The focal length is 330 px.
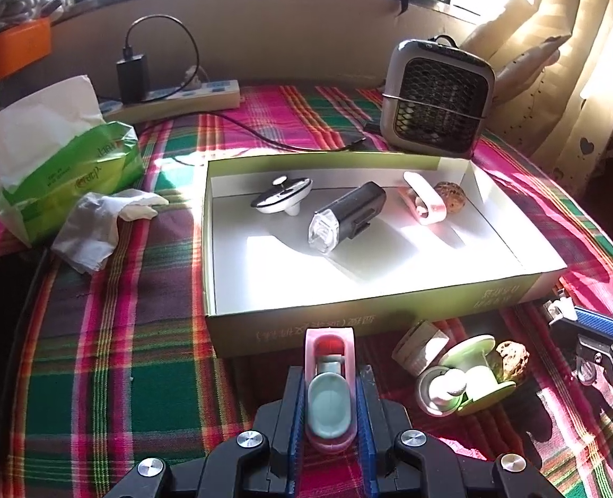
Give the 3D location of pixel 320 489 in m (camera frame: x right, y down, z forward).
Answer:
(0.005, 0.104, 0.114)

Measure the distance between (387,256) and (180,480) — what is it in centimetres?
19.0

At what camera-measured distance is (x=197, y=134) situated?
351 mm

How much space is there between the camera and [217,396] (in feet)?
0.47

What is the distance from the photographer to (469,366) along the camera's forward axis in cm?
14.2

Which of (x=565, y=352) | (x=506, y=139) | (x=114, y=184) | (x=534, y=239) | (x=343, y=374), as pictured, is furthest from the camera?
(x=506, y=139)

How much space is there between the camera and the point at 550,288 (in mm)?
196

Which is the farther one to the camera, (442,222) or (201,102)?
(201,102)

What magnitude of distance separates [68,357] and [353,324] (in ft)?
0.55

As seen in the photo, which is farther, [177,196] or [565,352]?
[177,196]

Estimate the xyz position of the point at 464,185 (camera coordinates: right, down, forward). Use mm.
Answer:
(155, -67, 296)

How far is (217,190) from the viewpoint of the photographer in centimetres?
25.1

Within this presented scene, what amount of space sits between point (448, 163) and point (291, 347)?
0.23m

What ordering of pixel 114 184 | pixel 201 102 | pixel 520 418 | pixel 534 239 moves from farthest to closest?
pixel 201 102
pixel 114 184
pixel 534 239
pixel 520 418

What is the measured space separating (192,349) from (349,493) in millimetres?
107

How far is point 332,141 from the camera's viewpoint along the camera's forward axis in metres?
0.35

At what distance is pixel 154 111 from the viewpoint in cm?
38.7

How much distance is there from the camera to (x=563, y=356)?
0.17 m

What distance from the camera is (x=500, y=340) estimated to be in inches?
7.01

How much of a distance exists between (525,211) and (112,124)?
17.16 inches

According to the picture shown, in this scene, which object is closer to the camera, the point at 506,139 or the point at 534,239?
the point at 534,239

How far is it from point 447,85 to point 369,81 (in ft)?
1.16

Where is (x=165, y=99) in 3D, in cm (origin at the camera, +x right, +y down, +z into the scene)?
(-19.4, -21.0, 38.8)
